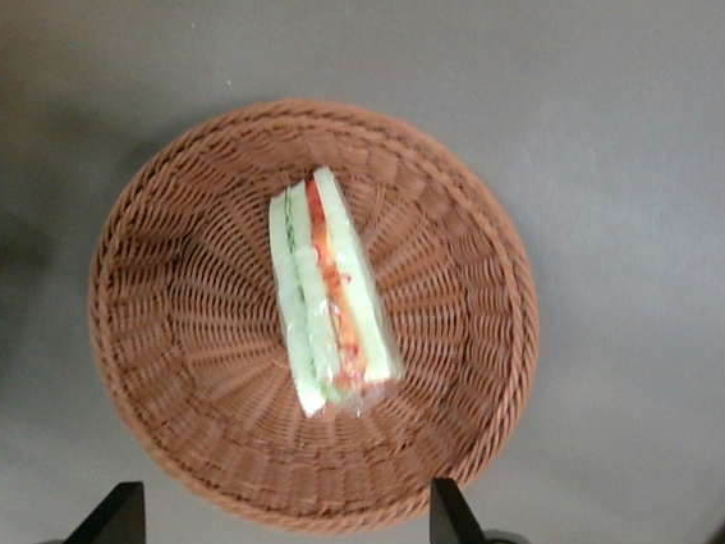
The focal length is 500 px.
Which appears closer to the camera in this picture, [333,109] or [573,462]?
[333,109]

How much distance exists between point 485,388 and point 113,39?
34.4 centimetres

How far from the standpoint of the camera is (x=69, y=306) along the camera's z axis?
15.13 inches

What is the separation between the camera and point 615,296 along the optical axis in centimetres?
34.8

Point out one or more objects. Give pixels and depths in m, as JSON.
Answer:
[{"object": "basket", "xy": [152, 234], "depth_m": 0.329}, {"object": "sandwich", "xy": [331, 289], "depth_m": 0.261}]

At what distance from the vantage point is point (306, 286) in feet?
0.875

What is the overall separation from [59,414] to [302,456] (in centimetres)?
21.2

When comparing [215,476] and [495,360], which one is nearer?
[495,360]

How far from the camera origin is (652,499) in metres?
0.379

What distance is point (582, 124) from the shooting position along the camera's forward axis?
0.326m

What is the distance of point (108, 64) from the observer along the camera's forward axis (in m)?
0.342

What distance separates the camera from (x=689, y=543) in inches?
15.14

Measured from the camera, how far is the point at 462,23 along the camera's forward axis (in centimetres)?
32.0

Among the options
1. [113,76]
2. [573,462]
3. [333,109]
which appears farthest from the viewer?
[573,462]

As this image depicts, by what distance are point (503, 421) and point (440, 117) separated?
0.203 meters

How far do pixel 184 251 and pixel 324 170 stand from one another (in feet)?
0.400

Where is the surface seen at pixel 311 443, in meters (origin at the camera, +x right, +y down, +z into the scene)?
(-0.039, 0.132, 0.376)

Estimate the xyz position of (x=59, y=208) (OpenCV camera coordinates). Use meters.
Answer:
(-0.226, -0.047, 0.368)
